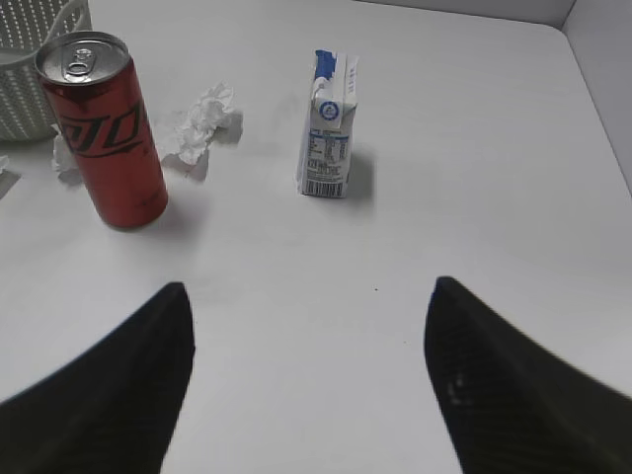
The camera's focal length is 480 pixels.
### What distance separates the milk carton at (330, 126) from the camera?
About 35.8 cm.

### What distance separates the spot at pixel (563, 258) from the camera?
About 40.2 cm.

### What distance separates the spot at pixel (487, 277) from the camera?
About 38.3 cm.

